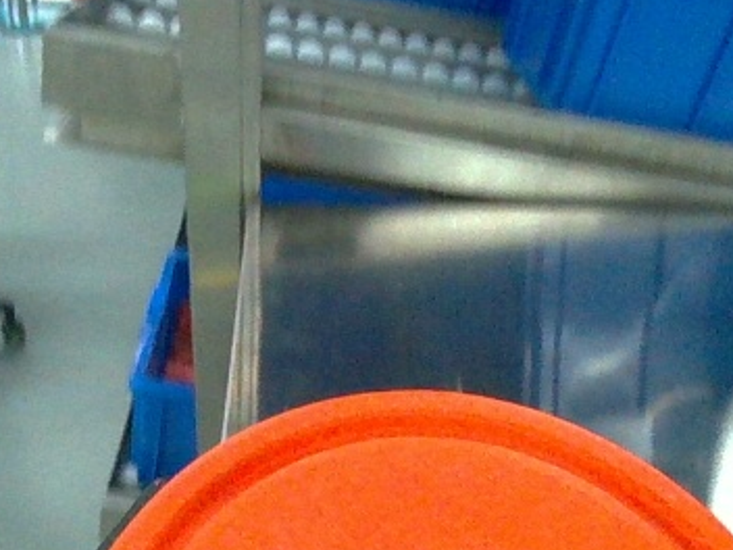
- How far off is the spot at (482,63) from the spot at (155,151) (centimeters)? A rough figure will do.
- Around 50 cm
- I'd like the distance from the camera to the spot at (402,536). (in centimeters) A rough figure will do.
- Around 7 cm
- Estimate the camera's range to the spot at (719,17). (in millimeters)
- Around 804 mm
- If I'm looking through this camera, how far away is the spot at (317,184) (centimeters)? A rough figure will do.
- Around 78 cm
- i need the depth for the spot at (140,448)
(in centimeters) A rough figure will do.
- Around 101 cm
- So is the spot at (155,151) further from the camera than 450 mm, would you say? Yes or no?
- Yes
